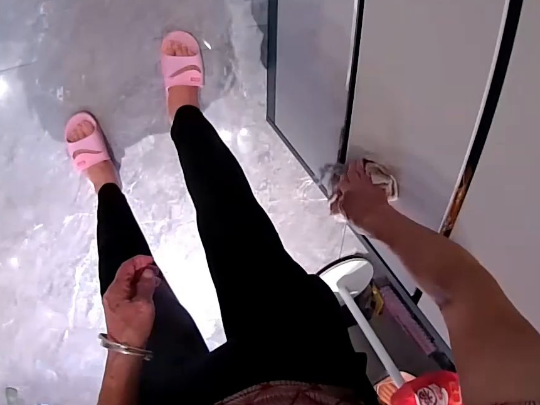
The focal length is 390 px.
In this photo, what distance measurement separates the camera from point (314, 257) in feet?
4.880

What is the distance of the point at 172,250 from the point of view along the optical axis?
3.906 ft

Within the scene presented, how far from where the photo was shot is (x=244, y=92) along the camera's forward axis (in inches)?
37.02

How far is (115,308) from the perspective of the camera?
1.264 feet

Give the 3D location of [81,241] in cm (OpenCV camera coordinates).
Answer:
(-55.5, 12.5, 104.3)

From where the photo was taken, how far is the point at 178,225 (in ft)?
3.724

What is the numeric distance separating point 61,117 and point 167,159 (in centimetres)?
30.7

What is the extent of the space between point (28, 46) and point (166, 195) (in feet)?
1.816

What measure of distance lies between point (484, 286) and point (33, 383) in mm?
1863

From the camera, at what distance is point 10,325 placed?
1.132 meters

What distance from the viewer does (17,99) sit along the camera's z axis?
728 mm

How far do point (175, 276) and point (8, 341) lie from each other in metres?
0.761

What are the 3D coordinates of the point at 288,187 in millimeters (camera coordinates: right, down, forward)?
(58, -47, 1213)

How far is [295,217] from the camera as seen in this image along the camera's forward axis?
1.294 meters

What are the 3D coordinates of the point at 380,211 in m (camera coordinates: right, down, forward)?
(0.144, 0.013, 0.494)

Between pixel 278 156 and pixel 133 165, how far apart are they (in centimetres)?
42.9

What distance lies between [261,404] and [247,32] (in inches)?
30.36

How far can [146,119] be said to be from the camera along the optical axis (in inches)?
35.31
